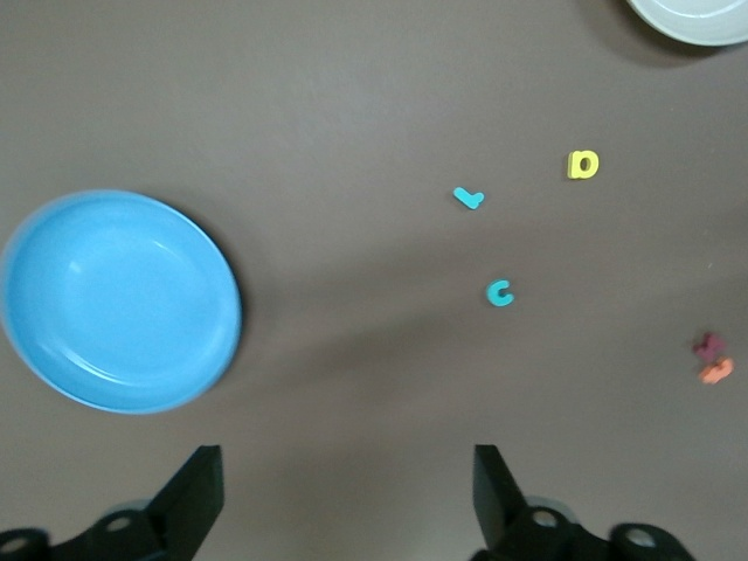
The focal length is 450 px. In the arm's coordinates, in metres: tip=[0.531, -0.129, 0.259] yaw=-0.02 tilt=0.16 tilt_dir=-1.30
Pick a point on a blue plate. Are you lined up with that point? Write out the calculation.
Blue plate: at (120, 310)
Spot straight below the gripper: (352, 284)
Error right in the image: about -0.211 m
Error up in the image: about -0.015 m
Image right, in the arm's axes = (cos(yaw), sin(yaw)) = (cos(-0.02), sin(-0.02)) = (1.000, -0.020)
Image up, in the arm's axes = (-sin(yaw), cos(yaw)) = (0.020, 1.000)
Move = error right * image right + error up * image up = -0.211 * (1.000, -0.020) + (-0.015) * (0.020, 1.000) = (-0.211, -0.011) m
Target = tip + move = (0.531, -0.129) + (-0.211, -0.011) = (0.320, -0.140) m
Distance to move = sqrt((-0.211)^2 + (-0.011)^2) = 0.211 m
Lined up (within 0.02 m)? 0.211 >= 0.02, so no
